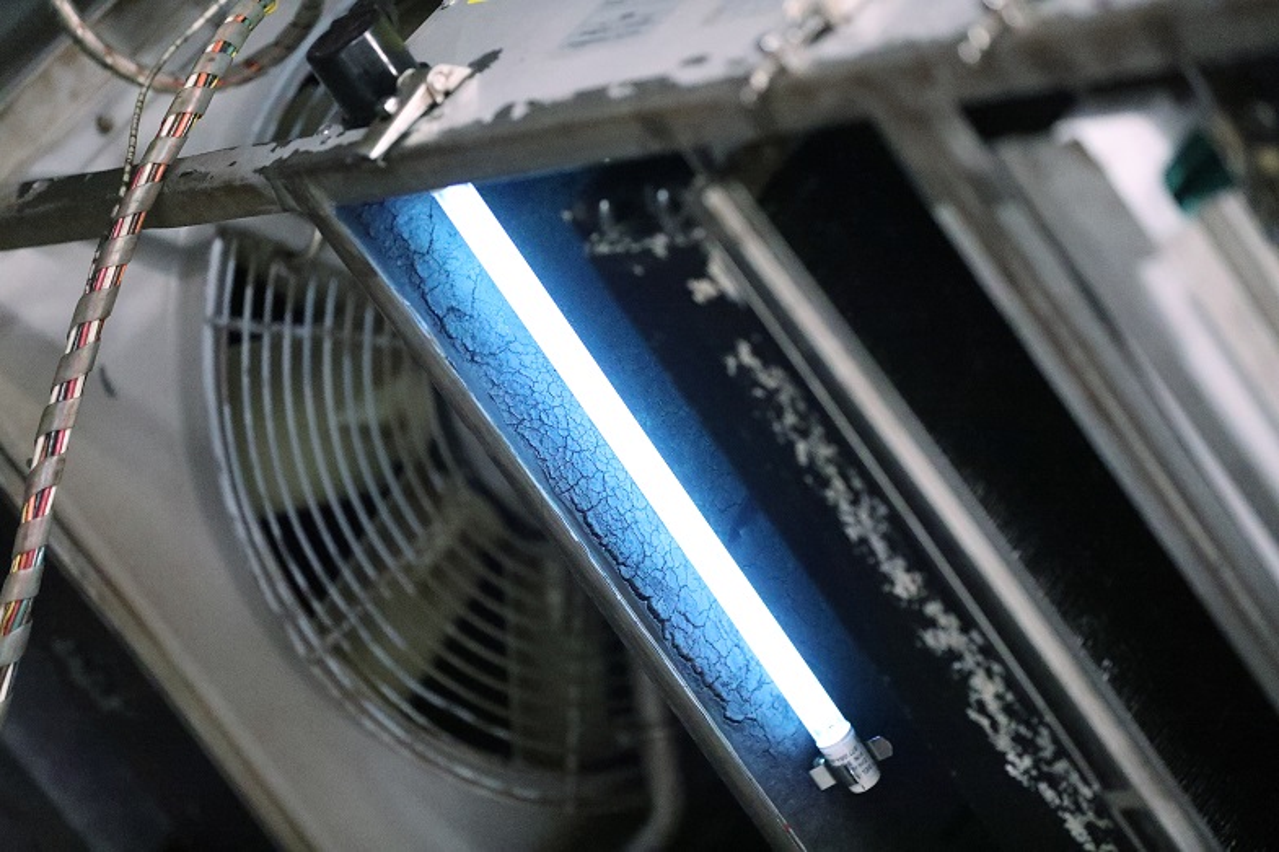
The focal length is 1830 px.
Checking: how far is the metal mounting clip located at (411,105) from my camera right now? Measure in centimetres. Answer in JSON.
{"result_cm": 89.3}
How far would I have to move to get from the glowing uv lamp tube located at (655,483) to the metal mounting clip located at (411,105) in a straight line? Measure in centimetres. Answer in JSON.
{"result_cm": 24.1}
From this vantage point, how far off is the glowing uv lamp tube located at (655,483)? Measure in centimetres. Answer in JSON.
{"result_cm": 98.4}
